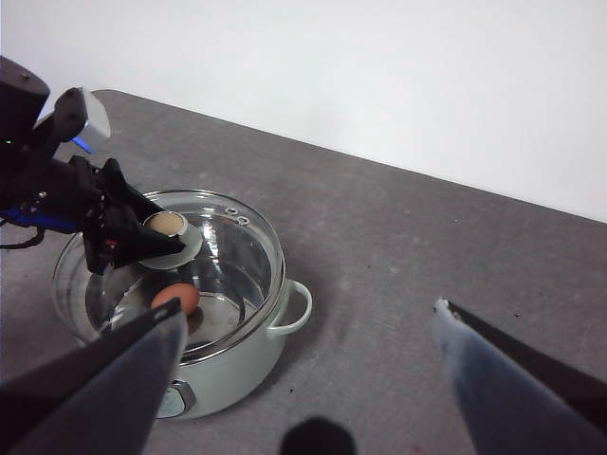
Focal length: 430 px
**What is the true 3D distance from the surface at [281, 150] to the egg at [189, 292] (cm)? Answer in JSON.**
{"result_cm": 46.1}

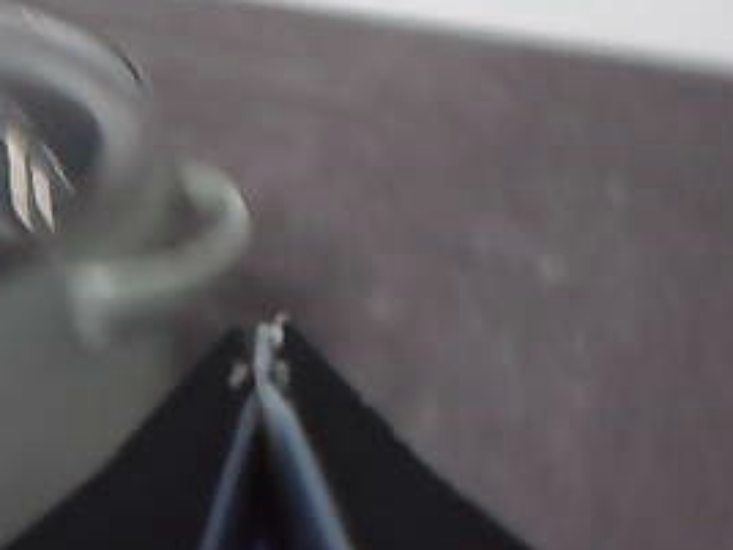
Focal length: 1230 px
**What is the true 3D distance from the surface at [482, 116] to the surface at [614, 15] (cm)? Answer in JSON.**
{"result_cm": 14.5}

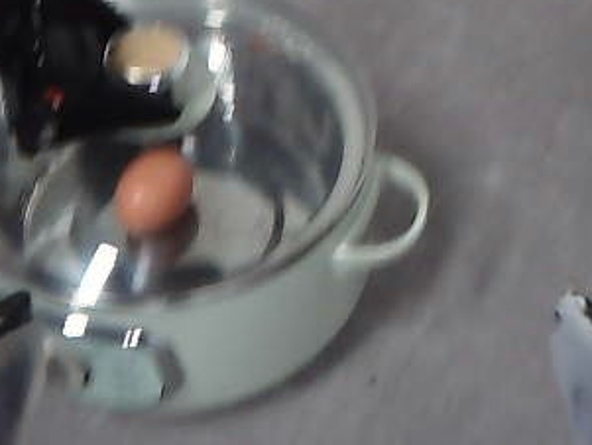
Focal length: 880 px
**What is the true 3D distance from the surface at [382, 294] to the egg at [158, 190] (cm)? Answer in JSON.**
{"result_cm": 16.2}

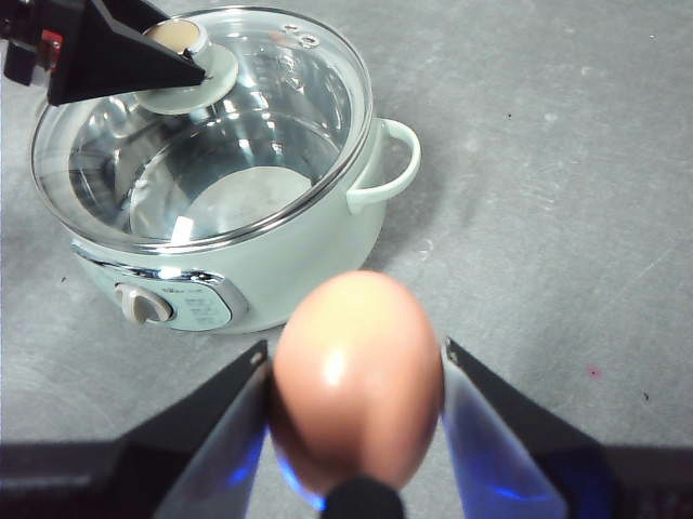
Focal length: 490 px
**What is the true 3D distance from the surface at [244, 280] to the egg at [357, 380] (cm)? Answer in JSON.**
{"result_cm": 22.3}

